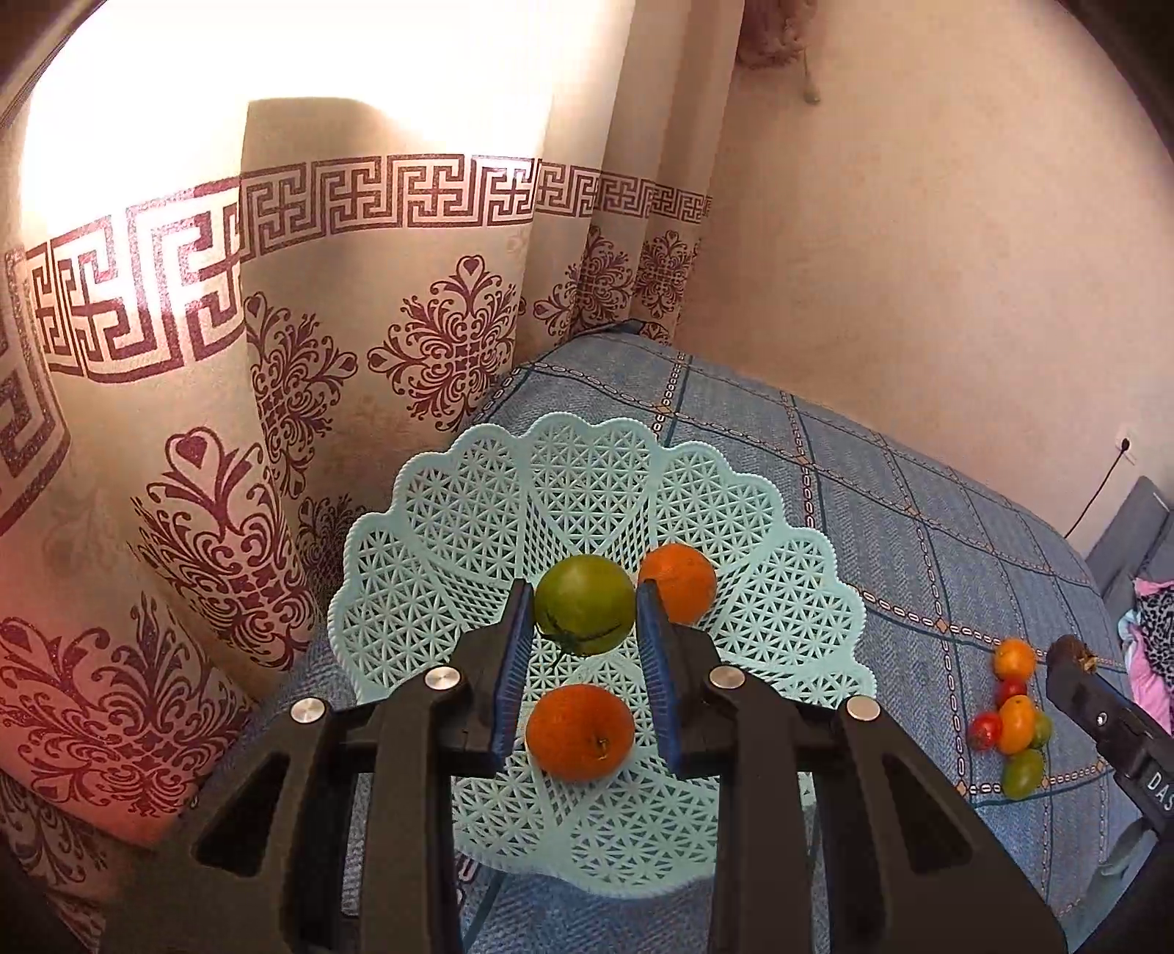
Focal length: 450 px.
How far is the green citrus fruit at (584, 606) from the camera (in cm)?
12.8
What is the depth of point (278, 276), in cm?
19.2
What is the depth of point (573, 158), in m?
0.324
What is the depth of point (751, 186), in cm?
80.9
